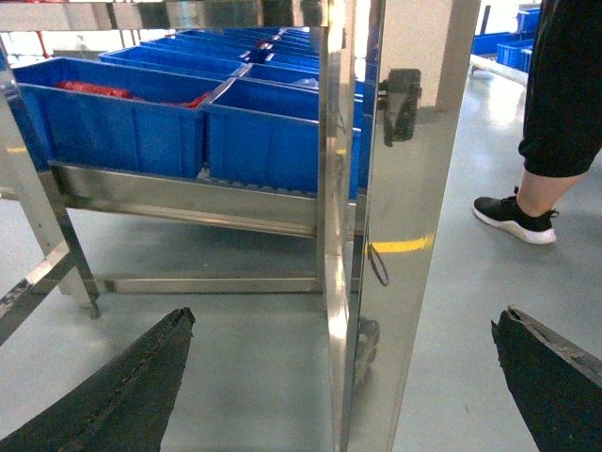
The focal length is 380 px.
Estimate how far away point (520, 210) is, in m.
1.26
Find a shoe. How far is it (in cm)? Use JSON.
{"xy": [513, 215], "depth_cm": 127.7}
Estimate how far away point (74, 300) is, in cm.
95.6
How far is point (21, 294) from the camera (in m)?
0.68
